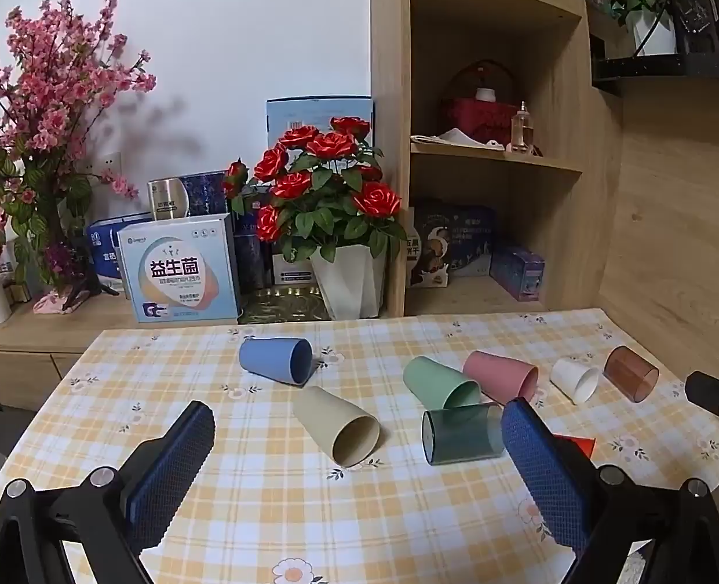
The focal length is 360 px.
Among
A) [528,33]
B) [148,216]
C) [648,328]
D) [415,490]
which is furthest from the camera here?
[148,216]

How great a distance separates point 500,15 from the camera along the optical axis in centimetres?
62.3

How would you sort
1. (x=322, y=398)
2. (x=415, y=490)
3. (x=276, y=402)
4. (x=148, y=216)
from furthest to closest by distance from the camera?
(x=148, y=216), (x=276, y=402), (x=322, y=398), (x=415, y=490)

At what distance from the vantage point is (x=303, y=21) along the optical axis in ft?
2.552

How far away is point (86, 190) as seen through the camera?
80.3 centimetres

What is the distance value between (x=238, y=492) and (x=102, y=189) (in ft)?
3.402

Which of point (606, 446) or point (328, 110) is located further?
point (328, 110)

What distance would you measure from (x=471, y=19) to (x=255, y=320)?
93.6cm

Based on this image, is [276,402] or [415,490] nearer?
[415,490]

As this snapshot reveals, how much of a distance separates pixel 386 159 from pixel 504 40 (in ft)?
1.964

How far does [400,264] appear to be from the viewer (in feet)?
2.276

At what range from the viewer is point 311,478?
14.79 inches

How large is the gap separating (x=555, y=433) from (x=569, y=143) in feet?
2.103

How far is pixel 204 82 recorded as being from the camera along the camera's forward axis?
0.819 m

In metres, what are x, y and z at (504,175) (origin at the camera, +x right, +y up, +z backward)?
(0.443, 0.357, -0.986)

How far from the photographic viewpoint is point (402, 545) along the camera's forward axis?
11.56 inches

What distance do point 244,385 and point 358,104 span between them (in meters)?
0.708

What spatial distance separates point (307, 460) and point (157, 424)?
233 mm

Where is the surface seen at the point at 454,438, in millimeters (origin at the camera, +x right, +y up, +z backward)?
(108, -166, -371)

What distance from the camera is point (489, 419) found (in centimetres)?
38.1

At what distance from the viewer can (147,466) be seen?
69 mm

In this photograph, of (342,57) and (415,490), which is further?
(342,57)

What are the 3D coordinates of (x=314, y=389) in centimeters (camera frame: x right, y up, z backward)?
(-5.9, -12.7, -45.6)
